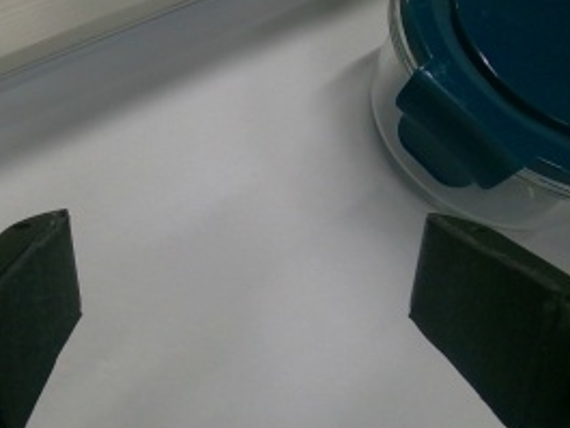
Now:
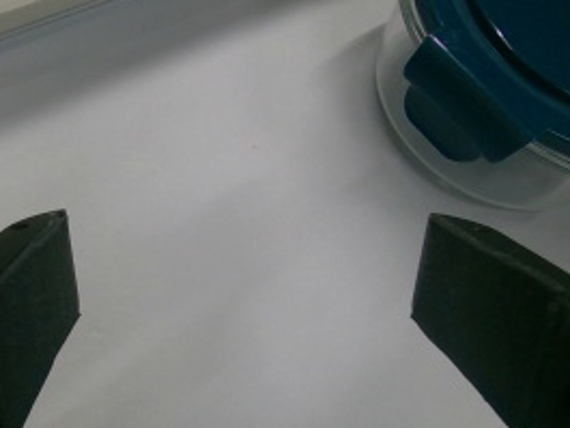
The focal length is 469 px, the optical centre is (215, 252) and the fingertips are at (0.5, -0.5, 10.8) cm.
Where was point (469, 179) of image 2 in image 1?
[464, 200]
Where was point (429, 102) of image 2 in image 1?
[421, 131]
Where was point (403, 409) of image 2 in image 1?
[406, 418]
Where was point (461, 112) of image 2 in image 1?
[452, 141]
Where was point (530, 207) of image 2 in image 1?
[525, 226]
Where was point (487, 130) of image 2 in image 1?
[478, 158]
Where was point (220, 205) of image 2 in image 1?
[221, 225]
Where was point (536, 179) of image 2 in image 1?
[529, 201]
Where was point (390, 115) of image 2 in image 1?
[386, 140]
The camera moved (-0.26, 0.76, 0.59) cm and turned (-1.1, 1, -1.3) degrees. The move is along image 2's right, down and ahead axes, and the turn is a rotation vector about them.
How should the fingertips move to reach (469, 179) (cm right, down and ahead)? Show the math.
In image 1: (464, 200)
Lens distortion: small
Corrected for the turn = (464, 200) rotated by (1.1, -1, 1.3) degrees = (455, 197)
Parallax in y = 197 - 179 = 18 px
Pixels from centre = 197 - 252 = -55 px
Depth = (focal length * move down - pixels from centre * move ahead) / parallax = (469 * 0.76 - (-55) * 0.59) / 18 = (356.44 - (-32.45)) / 18 = 388.89 / 18 = 21.6 cm
Right of the camera = (x - centre x) * depth / focal length = (469 - 215) * 21.6 / 469 = 11.7 cm
Down from the camera = (y - centre y) * depth / focal length = (179 - 252) * 21.6 / 469 = -3.4 cm
From the fingertips = (right, down, depth) - fingertips = (11.7, -3.4, 21.6) - (0.5, -0.5, 10.8) = (11.2, -2.9, 10.8) cm
Is that point where the fingertips would close? no
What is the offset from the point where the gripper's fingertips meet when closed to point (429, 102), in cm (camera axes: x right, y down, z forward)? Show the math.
In image 1: (421, 131)
Lens distortion: small
Corrected for the turn = (421, 131) rotated by (1.1, -1, 1.3) degrees = (415, 127)
Parallax in y = 127 - 102 = 25 px
Pixels from centre = 127 - 252 = -125 px
Depth = (focal length * move down - pixels from centre * move ahead) / parallax = (469 * 0.76 - (-125) * 0.59) / 25 = (356.44 - (-73.75)) / 25 = 430.19 / 25 = 17.2 cm
Right of the camera = (x - centre x) * depth / focal length = (429 - 215) * 17.2 / 469 = 7.8 cm
Down from the camera = (y - centre y) * depth / focal length = (102 - 252) * 17.2 / 469 = -5.5 cm
From the fingertips = (right, down, depth) - fingertips = (7.8, -5.5, 17.2) - (0.5, -0.5, 10.8) = (7.3, -5.0, 6.4) cm
Is that point where the fingertips would close? no
